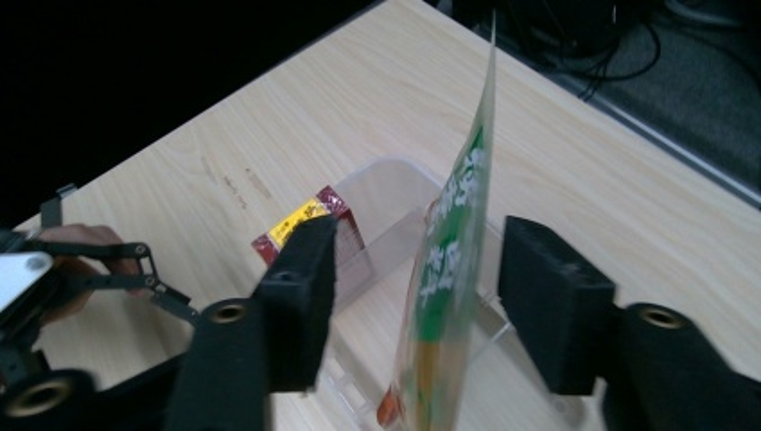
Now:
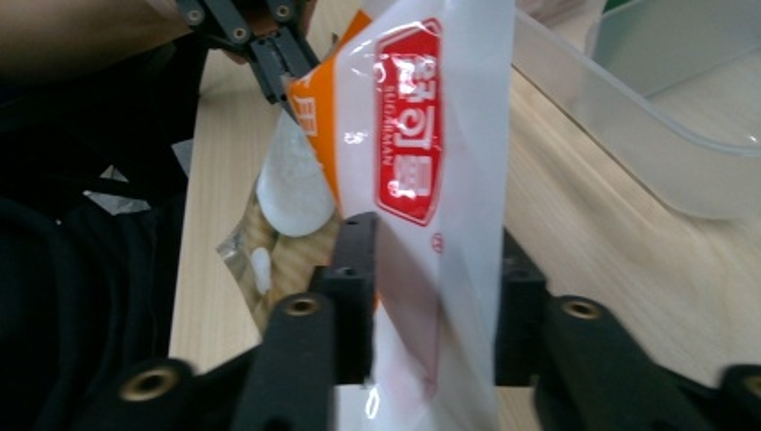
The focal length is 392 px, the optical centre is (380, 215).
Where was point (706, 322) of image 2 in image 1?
out of view
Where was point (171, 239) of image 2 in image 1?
out of view
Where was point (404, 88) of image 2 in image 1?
out of view
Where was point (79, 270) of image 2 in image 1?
out of view
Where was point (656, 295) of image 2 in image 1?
out of view
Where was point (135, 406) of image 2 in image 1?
on the gripper
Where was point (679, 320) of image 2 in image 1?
out of view
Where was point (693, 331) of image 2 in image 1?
out of view
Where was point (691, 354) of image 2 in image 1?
out of view
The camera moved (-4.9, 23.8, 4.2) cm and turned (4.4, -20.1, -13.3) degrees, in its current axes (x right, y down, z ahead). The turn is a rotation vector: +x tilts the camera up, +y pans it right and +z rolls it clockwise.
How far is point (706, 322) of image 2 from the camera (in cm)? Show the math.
Same point in image 1: out of view, so can't triangulate
Depth by eye ~ 14.3 cm
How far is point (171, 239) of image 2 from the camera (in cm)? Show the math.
Same point in image 1: out of view, so can't triangulate
Depth by eye ~ 35.4 cm
